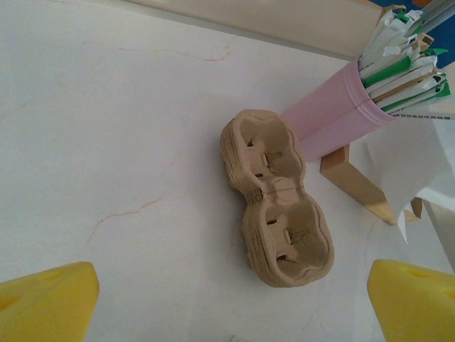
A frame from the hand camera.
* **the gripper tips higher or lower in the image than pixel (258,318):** higher
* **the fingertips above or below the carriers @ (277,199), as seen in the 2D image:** below
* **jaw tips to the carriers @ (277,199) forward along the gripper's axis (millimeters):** 210
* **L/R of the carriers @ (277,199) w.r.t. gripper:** right
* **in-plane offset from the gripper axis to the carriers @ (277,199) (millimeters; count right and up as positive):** (55, -99)
